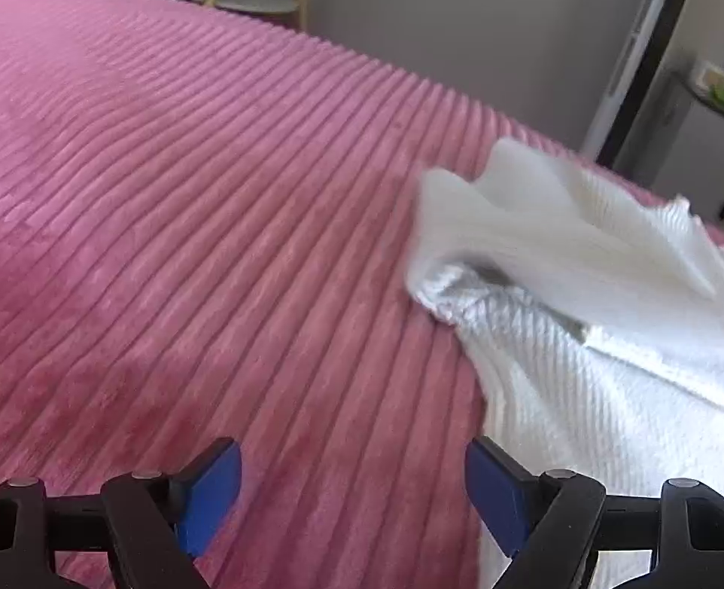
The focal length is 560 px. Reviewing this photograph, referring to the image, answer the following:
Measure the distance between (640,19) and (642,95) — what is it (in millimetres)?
204

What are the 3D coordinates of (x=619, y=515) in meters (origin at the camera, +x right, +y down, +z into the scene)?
(0.047, 0.039, 0.089)

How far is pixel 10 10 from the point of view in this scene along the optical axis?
43.2 cm

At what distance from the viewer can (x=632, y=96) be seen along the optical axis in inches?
51.29

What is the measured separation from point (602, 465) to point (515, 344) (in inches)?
2.48

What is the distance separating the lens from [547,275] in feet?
0.770

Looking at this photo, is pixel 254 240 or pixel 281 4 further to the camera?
pixel 281 4

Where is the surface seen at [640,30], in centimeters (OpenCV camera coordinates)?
(71.3, -67.5, 120.4)

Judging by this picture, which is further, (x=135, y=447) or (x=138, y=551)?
(x=135, y=447)

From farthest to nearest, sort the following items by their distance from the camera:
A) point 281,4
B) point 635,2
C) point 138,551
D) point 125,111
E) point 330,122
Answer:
point 281,4, point 635,2, point 330,122, point 125,111, point 138,551

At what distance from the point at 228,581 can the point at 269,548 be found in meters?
0.015

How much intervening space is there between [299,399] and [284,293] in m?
0.051

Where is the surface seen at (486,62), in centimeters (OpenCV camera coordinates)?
(40.3, -74.5, 168.6)

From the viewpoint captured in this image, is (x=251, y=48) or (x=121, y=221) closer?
(x=121, y=221)

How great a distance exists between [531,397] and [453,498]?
2.37 inches

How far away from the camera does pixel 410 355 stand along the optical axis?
0.696 ft

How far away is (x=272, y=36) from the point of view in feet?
1.550

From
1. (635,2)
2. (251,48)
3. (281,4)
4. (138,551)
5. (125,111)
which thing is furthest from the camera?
(281,4)

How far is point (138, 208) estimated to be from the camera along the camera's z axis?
23.8 centimetres

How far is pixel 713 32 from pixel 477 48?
75.6cm

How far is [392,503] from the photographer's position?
166mm

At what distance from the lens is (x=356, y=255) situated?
25.0 centimetres

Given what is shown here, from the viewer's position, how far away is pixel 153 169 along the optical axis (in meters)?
0.265
